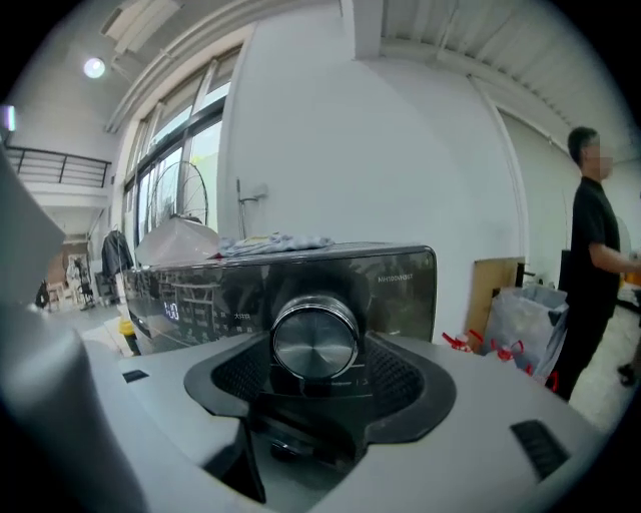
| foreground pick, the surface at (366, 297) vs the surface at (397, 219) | surface at (366, 297) |
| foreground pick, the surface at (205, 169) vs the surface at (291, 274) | surface at (291, 274) |
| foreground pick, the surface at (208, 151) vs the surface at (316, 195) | surface at (316, 195) |
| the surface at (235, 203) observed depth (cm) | 88.8 |
